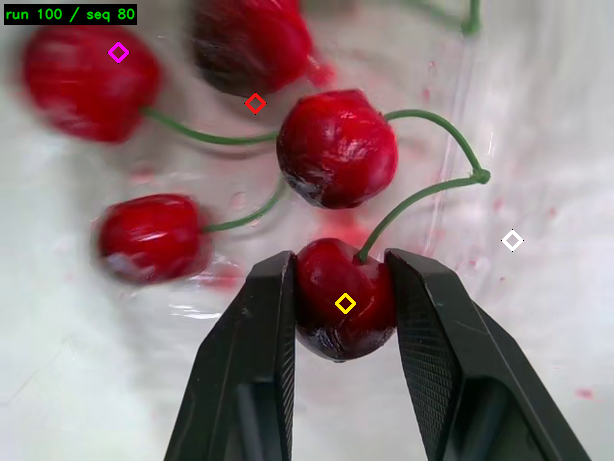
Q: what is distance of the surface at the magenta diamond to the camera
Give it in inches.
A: I'd say 3.6 inches.
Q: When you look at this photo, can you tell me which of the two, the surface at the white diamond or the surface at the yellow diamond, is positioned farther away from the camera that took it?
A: It would be the surface at the white diamond.
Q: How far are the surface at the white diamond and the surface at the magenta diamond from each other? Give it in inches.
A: About 5.2 inches apart.
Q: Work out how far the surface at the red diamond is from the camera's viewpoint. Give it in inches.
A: Somewhere near 4.3 inches.
